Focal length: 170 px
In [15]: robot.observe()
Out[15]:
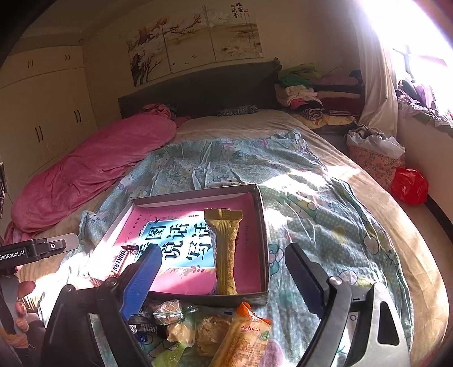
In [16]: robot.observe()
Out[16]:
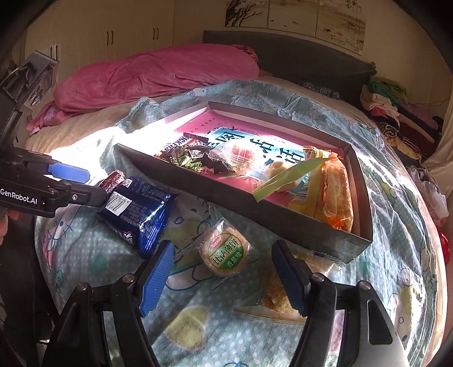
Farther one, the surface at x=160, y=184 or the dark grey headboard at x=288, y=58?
The dark grey headboard at x=288, y=58
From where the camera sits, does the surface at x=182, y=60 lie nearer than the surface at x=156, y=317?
No
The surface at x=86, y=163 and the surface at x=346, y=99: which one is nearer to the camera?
The surface at x=86, y=163
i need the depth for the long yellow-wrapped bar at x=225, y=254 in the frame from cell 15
Approx. 16.4 cm
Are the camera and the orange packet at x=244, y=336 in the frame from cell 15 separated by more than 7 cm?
Yes
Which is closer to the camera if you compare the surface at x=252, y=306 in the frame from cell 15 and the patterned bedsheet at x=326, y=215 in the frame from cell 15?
The surface at x=252, y=306 in the frame from cell 15
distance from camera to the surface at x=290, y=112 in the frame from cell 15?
Approx. 140.7 cm
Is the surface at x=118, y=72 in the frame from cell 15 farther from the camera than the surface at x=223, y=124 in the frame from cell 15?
Yes
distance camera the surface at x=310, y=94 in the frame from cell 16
Approx. 90.0 cm
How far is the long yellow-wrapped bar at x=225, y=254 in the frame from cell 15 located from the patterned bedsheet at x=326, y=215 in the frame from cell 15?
Approx. 19.0 cm
